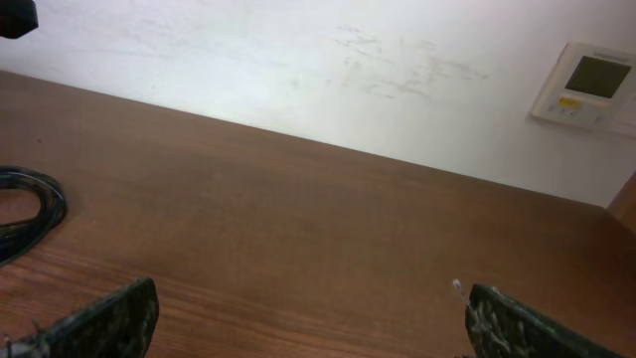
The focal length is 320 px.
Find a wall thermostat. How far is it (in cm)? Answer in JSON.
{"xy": [586, 98], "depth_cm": 54.0}
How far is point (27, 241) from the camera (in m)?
0.291
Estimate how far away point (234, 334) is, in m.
0.256
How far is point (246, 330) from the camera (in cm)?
26.1
